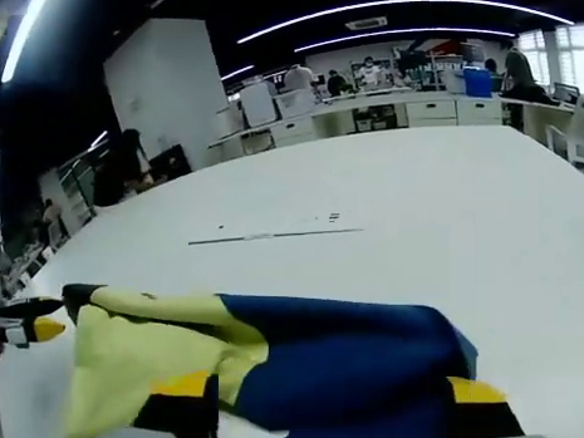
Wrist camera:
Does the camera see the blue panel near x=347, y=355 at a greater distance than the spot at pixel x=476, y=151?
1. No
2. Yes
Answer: 1.
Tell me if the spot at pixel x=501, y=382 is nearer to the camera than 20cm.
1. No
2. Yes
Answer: 2.
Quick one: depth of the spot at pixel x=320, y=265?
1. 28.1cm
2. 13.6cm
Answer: 1.
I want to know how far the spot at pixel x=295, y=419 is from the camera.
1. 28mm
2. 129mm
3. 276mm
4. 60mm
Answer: 2.
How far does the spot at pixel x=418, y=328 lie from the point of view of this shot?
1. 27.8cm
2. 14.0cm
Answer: 2.
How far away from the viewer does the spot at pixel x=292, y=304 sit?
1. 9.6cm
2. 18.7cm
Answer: 2.
